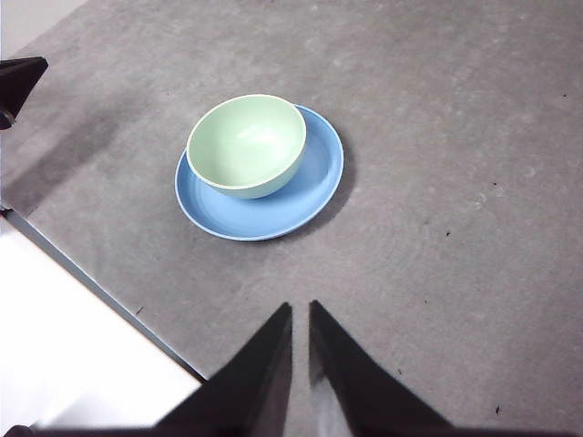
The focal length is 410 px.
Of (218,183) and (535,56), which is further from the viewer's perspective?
(535,56)

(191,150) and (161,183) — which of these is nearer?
(191,150)

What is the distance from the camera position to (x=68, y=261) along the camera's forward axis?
0.474m

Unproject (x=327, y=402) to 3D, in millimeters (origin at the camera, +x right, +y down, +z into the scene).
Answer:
(6, 41, 91)

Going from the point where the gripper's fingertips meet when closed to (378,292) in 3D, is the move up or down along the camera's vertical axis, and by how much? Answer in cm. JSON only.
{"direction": "down", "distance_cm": 4.4}

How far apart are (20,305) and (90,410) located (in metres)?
0.155

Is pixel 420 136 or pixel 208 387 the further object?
pixel 420 136

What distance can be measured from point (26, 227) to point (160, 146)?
189 millimetres

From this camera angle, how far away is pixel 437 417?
0.227ft

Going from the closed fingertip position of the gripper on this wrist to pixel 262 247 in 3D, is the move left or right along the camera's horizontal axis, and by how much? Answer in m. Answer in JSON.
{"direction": "left", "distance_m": 0.040}

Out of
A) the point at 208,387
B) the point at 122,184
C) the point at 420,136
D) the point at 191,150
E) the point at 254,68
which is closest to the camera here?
the point at 208,387

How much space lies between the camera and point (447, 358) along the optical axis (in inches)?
14.20

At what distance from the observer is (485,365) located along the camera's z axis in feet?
1.160

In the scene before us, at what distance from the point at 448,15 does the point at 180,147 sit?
0.418 metres

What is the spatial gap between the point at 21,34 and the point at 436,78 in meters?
0.714

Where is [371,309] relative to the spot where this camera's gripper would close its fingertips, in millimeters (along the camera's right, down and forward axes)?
(68, 59, 267)

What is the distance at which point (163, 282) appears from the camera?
1.443 feet

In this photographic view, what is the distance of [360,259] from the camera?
0.418 meters

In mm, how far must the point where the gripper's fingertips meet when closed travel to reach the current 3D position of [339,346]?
31

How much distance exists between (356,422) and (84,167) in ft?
1.862

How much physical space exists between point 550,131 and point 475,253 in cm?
18.1

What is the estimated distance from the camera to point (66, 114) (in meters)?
0.602

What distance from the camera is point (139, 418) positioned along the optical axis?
1.227 ft

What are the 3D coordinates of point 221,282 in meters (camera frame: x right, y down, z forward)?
(-0.081, 0.068, 0.429)

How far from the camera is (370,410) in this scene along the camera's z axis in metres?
0.070

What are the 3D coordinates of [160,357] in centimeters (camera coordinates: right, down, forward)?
(-13.4, 13.6, 40.0)

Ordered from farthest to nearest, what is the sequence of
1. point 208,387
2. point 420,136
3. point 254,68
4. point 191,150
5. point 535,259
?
point 254,68 > point 420,136 > point 191,150 > point 535,259 > point 208,387
